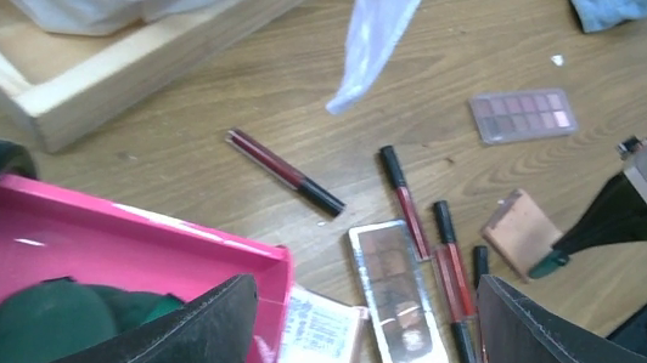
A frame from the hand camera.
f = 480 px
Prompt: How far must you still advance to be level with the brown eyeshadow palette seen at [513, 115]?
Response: 32.0 centimeters

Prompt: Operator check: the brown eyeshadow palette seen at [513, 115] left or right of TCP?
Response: right

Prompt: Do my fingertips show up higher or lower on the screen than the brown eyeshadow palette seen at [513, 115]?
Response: lower

